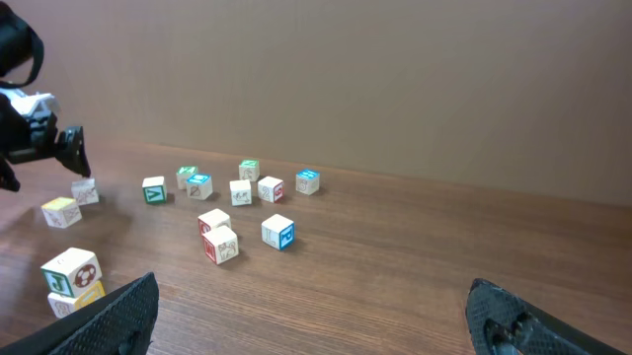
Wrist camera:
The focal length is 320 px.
> Pushing the pale cube at (x=71, y=271) away from the blue-faced cube at (x=277, y=226): right or left, camera view?
left
> From the camera's viewpoint, would 'go left of the pale cube at (x=71, y=271)' be a good hint for finding the blue-faced cube at (x=277, y=226)?
no
